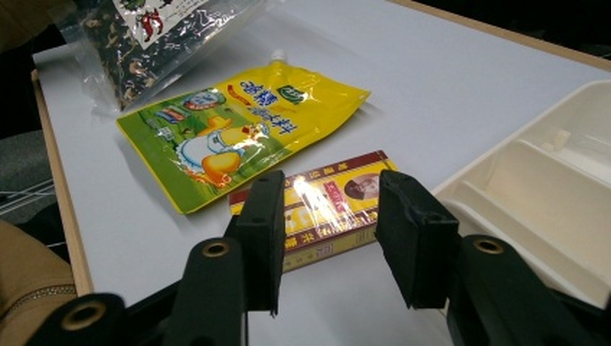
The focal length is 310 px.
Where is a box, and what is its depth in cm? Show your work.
Position in the image: (332, 191)
Opposite edges: (324, 167), (348, 248)
Size in the image = √((348 − 324)² + (248 − 167)²) = 84 px
Actual size ≈ 6.1 cm
Distance = focal length × actual size ÷ size in the image = 310 × 6.1 ÷ 84 = 22.5 cm
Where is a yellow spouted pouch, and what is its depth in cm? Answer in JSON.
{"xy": [212, 134], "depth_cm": 27.0}
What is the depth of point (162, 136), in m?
0.268
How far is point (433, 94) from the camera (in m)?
0.327
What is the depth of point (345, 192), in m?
0.213
